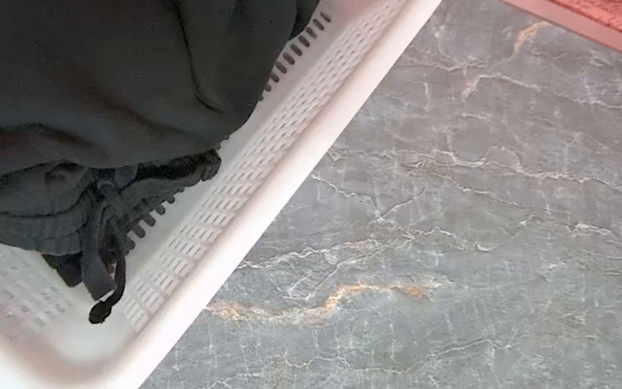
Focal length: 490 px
[request] Determine whether the surface at column 98, row 217 or the surface at column 337, row 214 is closer to the camera.
[reply] the surface at column 98, row 217
[request] Depth estimate for the surface at column 21, row 267, please. Answer in cm.
[reply] about 26.1cm
[request] Less than 15cm from the camera: is that where the surface at column 162, row 332 is?
[reply] nope
[request] What's the depth of the surface at column 592, row 278 in this frame? Answer in cm.
[reply] about 42.4cm
[request] How far does the surface at column 113, row 346 lie from the point of view of this shot? Answer in cm.
[reply] about 23.3cm
[request] how far away is the surface at column 113, row 346 from the surface at column 337, row 214
Answer in cm.
[reply] about 18.4cm
[request] What is the depth value of the surface at column 439, row 235? Answer in cm.
[reply] about 38.8cm
